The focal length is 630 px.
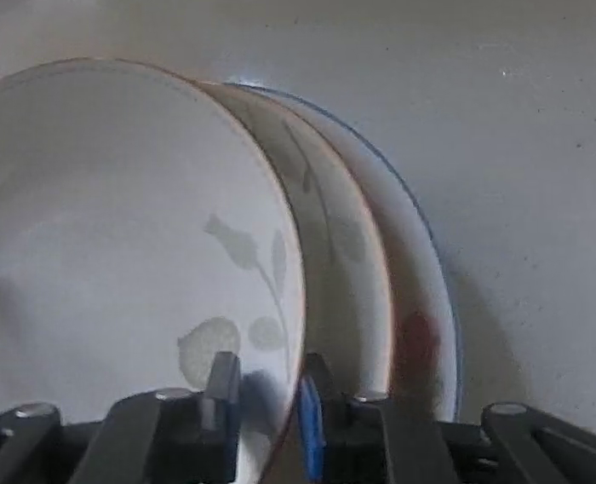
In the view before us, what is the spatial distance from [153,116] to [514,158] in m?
0.118

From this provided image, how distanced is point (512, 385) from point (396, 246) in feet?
0.209

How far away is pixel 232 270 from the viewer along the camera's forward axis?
16.7 centimetres

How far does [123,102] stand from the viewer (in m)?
0.174

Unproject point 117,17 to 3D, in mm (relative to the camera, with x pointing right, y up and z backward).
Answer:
(-95, 118, -306)

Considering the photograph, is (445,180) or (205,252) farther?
(445,180)

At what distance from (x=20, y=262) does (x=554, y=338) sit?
17.3 centimetres

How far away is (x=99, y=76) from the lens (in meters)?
0.172

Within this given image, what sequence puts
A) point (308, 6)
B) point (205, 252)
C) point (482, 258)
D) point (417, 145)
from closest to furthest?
point (205, 252) → point (482, 258) → point (417, 145) → point (308, 6)

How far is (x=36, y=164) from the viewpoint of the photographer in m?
0.191

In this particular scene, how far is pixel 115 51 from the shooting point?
295 mm

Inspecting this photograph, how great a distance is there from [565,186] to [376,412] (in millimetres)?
130

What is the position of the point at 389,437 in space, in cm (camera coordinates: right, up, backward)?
(1.3, -2.7, -8.5)

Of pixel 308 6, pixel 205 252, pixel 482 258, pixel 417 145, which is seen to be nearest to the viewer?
pixel 205 252

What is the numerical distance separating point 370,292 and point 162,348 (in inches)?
2.73

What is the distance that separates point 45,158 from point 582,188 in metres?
0.175

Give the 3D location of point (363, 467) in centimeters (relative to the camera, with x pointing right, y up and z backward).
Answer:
(1.0, -3.5, -9.3)

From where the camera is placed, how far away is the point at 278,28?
0.260m

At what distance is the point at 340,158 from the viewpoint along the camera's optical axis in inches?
6.09

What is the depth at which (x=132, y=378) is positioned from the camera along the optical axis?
0.581 ft

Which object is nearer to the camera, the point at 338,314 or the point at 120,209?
the point at 338,314

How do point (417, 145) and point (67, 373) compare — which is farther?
point (417, 145)

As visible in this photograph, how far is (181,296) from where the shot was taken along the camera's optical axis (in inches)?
6.94
